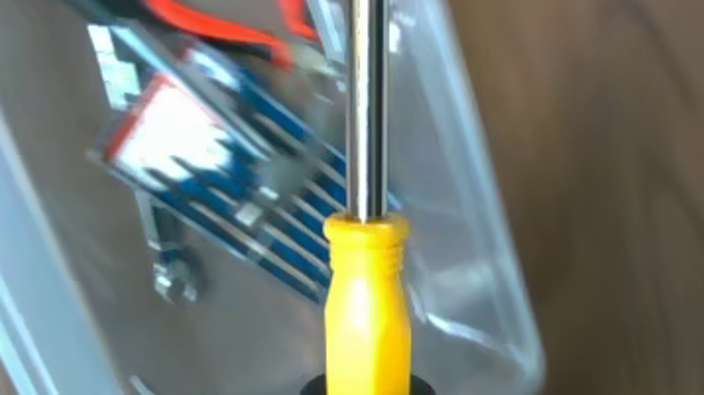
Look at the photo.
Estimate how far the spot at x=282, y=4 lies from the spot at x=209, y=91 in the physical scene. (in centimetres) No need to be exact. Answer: approx. 6 centimetres
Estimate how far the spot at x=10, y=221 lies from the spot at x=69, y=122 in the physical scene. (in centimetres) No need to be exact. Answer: approx. 5 centimetres
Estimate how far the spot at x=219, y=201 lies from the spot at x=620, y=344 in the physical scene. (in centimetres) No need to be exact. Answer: approx. 26 centimetres
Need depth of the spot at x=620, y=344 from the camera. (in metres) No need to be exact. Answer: approx. 0.39 metres
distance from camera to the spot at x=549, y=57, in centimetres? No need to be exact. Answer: approx. 37 centimetres
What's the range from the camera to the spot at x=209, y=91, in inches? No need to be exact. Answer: approx. 12 inches
